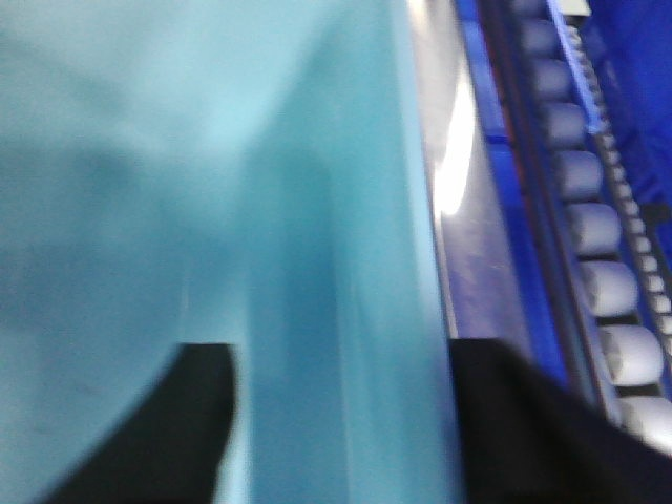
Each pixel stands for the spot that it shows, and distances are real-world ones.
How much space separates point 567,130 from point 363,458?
224 millimetres

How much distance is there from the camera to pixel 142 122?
0.766 feet

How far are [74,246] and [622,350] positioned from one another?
0.26m

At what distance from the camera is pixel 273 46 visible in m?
0.22

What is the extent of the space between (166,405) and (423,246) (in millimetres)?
64

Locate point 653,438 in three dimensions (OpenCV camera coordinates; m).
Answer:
(0.135, 0.086, 0.221)

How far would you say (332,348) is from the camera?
0.748 ft

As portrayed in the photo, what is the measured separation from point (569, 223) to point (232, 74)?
0.19m

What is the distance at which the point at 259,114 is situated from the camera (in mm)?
232

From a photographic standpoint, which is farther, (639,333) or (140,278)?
(639,333)

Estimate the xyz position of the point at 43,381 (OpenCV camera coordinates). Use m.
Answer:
(-0.120, 0.060, 0.216)

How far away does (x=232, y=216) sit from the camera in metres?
0.22

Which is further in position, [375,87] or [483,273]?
[483,273]

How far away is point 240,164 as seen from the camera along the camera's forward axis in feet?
0.77

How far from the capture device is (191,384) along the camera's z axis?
3.71 inches

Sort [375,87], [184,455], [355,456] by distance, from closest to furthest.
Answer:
[184,455] → [375,87] → [355,456]

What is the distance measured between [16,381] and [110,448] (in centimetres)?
17.1

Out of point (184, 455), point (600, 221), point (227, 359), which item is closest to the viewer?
point (184, 455)

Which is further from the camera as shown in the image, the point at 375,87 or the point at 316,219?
the point at 316,219

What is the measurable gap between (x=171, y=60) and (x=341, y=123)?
3.06 inches

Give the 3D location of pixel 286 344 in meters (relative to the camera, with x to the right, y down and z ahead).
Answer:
(-0.021, 0.048, 0.226)

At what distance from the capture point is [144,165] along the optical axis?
0.23 metres

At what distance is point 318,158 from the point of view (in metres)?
0.23
